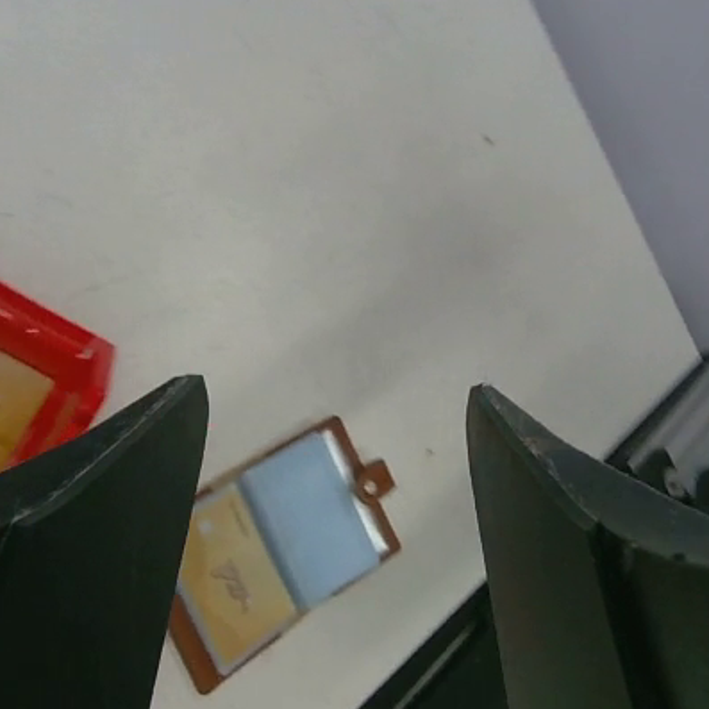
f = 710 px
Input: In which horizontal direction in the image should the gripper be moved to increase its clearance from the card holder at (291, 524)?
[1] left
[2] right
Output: [2] right
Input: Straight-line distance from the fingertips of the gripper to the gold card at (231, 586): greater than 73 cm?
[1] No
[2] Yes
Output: [1] No
